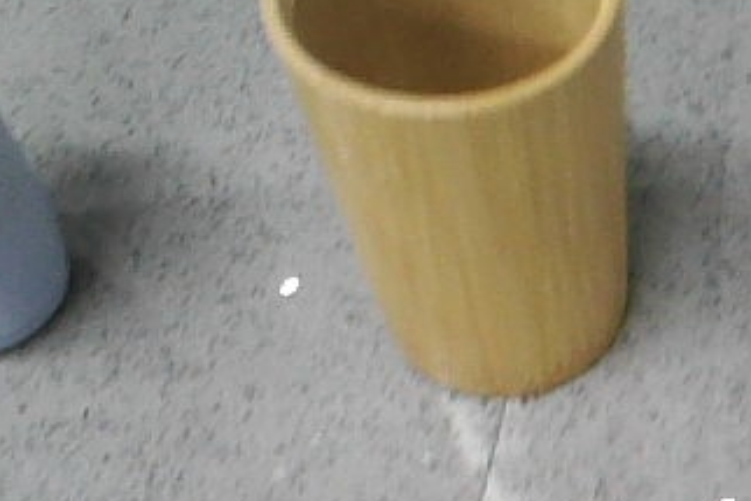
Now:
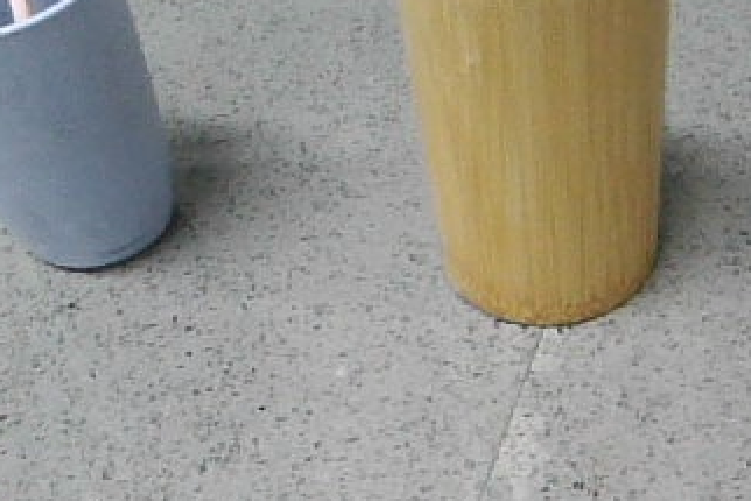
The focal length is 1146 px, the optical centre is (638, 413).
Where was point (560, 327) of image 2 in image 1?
[525, 398]
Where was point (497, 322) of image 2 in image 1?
[453, 397]
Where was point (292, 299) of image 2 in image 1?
[217, 381]
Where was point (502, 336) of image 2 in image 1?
[459, 415]
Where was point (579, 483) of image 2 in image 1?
out of view
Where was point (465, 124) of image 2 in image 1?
[393, 222]
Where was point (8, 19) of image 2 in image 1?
out of view
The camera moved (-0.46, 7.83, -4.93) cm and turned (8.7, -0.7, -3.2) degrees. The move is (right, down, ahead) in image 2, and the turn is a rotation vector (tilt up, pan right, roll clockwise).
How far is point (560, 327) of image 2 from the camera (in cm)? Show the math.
In image 1: (525, 398)
Lens distortion: small
Corrected for the turn = (525, 398) rotated by (-8.7, 0.7, 3.2) degrees = (534, 567)
Parallax in y = 567 - 327 = 240 px
Pixels from centre = 567 - 413 = 154 px
Depth = (focal length * move down - pixels from centre * move ahead) / parallax = (1146 * 7.83 - 154 * (-4.93)) / 240 = (8973.18 - (-759.22)) / 240 = 9732.4 / 240 = 40.6 cm
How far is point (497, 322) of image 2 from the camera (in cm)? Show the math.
In image 1: (453, 397)
Lens distortion: small
Corrected for the turn = (453, 397) rotated by (-8.7, 0.7, 3.2) degrees = (462, 562)
Parallax in y = 562 - 322 = 240 px
Pixels from centre = 562 - 413 = 149 px
Depth = (focal length * move down - pixels from centre * move ahead) / parallax = (1146 * 7.83 - 149 * (-4.93)) / 240 = (8973.18 - (-734.57)) / 240 = 9707.75 / 240 = 40.4 cm
